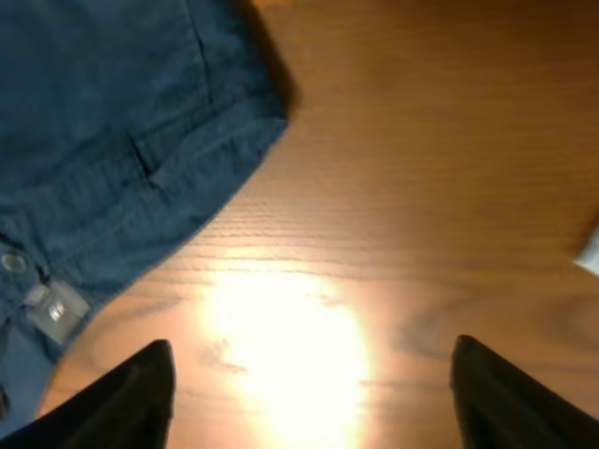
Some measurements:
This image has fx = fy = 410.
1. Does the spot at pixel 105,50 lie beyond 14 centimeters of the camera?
Yep
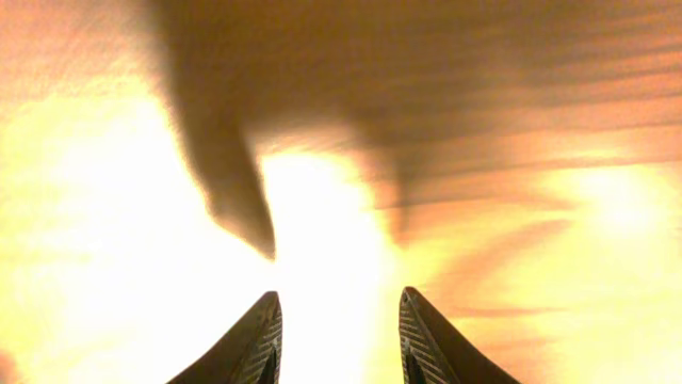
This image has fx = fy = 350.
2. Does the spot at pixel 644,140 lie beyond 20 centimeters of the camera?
Nope
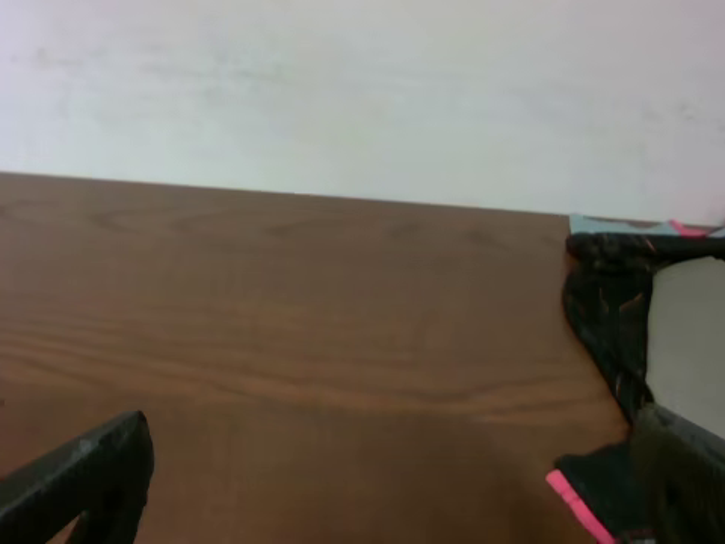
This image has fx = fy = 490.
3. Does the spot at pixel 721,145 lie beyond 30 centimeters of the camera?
Yep
